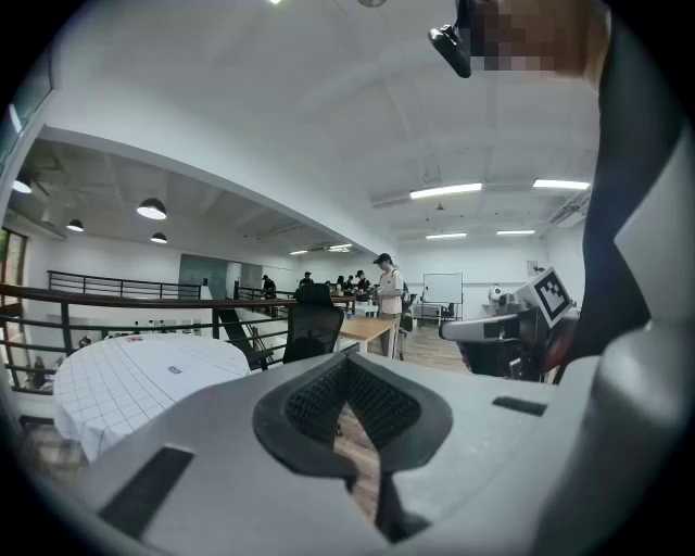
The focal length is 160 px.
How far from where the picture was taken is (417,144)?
2.31 m

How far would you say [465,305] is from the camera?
486.8 cm

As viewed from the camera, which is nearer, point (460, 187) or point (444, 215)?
point (460, 187)

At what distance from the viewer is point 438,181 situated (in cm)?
313.4

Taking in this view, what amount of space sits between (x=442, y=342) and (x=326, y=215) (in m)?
3.68

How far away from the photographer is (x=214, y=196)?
3.77m

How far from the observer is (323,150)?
2.52m

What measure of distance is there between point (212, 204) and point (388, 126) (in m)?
5.45

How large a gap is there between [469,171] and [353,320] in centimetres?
373.0

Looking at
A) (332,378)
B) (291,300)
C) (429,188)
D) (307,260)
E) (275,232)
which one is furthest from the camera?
(307,260)

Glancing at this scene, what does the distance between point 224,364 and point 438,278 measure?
551.1cm

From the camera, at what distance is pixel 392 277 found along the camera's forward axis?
8.276 ft

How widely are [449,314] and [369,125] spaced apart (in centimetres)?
556.5

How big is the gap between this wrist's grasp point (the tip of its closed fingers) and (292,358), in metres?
1.42

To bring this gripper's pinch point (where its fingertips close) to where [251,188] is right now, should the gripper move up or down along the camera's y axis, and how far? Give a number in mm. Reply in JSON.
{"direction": "up", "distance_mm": 975}

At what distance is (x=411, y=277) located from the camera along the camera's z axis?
582.9 centimetres

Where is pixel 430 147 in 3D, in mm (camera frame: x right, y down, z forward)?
(1511, -2251, 2287)

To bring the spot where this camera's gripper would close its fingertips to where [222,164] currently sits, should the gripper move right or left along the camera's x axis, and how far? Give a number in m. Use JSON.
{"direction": "left", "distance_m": 1.227}

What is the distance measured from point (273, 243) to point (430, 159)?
683.2 cm

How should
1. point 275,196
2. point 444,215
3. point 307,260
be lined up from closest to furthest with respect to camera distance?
point 275,196 < point 444,215 < point 307,260

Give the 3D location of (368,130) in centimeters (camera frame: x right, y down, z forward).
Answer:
(38.2, -237.1, 219.3)

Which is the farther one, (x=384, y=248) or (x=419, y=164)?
(x=384, y=248)

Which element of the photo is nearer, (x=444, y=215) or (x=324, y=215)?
(x=324, y=215)

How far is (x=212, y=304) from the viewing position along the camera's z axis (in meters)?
1.24

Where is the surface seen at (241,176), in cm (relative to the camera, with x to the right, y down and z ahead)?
(-109.4, -102.2, 140.1)

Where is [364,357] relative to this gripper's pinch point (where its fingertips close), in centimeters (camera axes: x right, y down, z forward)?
(0.4, 0.2, -1.1)

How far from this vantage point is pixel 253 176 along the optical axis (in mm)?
1517
